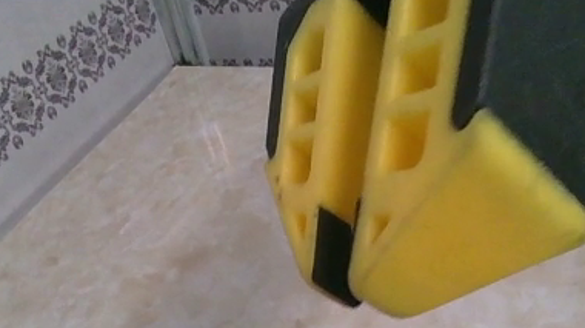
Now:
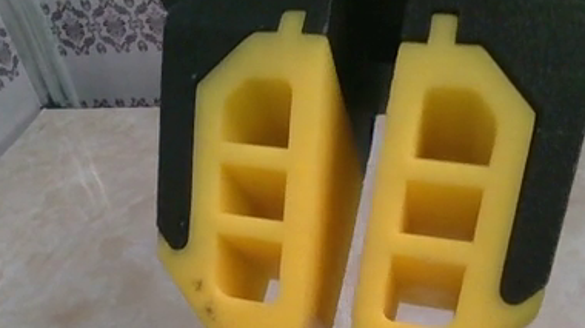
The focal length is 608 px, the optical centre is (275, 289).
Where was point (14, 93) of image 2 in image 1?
[150, 49]
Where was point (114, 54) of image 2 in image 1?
[246, 14]
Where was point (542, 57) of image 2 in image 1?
moved
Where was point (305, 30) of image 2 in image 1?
moved
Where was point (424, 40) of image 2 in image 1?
moved
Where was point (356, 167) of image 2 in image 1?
moved
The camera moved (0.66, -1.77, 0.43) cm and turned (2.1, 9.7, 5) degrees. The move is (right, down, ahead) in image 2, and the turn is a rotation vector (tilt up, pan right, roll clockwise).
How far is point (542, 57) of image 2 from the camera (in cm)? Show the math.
Match in image 1: it moved, so can't triangulate
Depth by eye ≈ 7.9 cm
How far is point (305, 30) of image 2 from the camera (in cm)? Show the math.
Match in image 1: it moved, so can't triangulate
Depth by eye ≈ 8.8 cm
